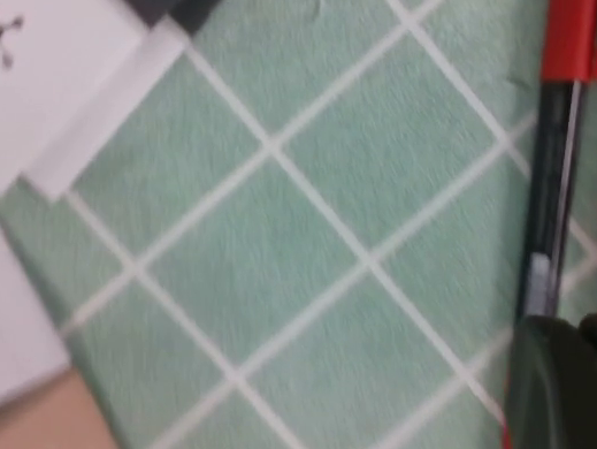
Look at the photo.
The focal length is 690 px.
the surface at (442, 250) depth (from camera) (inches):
7
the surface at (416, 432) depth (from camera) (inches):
7
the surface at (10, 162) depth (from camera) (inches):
7
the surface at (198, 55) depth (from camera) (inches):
7
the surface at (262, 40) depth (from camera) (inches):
7
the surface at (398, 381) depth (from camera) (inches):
7
